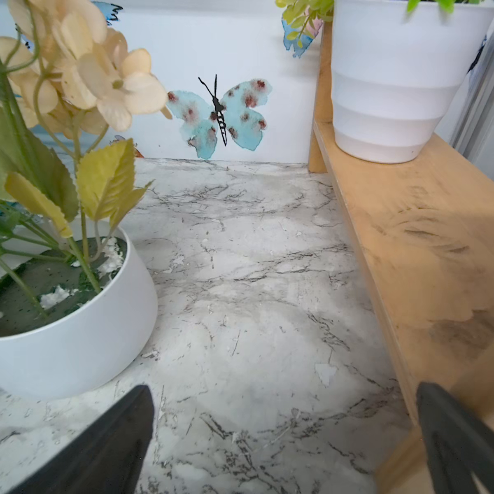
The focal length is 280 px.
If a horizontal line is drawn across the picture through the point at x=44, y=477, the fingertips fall above it.
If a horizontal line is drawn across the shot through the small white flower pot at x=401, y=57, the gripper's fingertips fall below it.
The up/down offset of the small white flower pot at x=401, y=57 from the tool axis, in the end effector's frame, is 11.4cm up.
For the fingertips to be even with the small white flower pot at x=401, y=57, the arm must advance 19.1cm.
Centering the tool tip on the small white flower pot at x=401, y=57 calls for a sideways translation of 9.3cm to the right.
